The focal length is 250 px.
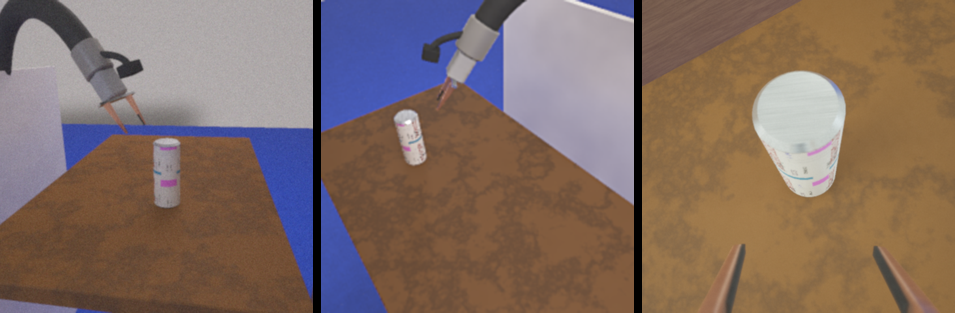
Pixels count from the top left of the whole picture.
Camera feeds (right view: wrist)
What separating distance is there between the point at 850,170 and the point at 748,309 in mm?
163

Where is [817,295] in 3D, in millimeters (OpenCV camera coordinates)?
(17, 124, 227)

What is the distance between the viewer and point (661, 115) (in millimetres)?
307

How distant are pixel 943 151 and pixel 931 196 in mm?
50

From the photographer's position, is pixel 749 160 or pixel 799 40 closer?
pixel 749 160

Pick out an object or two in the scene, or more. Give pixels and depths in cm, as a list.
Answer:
- can (802, 128): 13.5 cm

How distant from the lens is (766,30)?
1.103 ft

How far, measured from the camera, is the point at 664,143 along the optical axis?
0.293m

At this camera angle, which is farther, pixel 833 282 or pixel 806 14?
pixel 806 14

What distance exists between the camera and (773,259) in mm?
240

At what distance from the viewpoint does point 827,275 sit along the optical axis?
23.1cm

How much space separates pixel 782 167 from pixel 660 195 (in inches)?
6.93

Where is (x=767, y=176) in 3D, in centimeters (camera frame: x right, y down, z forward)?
(-3.4, 2.2, 26.8)

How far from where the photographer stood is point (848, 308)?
0.222 meters

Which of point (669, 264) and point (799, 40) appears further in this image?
point (799, 40)

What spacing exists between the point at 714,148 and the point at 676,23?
0.458 meters

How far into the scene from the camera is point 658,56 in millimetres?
617

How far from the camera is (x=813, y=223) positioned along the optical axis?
248 mm
